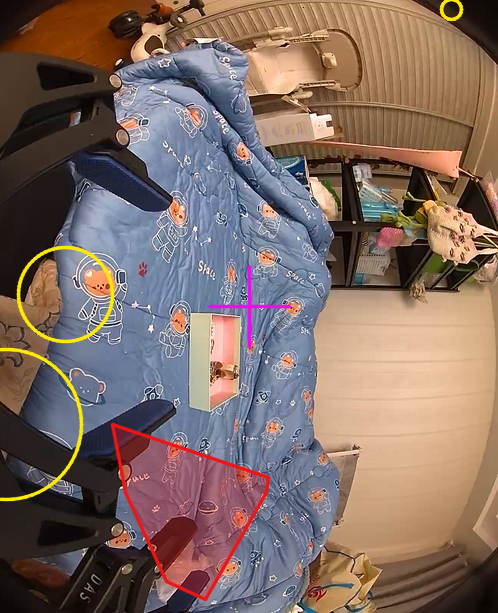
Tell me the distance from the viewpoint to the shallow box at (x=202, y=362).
About 44.3 cm.
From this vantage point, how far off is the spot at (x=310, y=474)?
About 74.3 cm.
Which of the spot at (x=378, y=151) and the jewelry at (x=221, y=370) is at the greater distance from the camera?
The spot at (x=378, y=151).
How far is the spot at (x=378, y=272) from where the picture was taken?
About 135.1 cm.
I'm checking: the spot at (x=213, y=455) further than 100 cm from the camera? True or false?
False.
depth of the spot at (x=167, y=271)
About 37.9 cm.
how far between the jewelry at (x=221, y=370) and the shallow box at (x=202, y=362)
About 12.7 cm.
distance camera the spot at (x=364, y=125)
About 121.4 cm.
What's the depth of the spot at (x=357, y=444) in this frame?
About 125.5 cm.
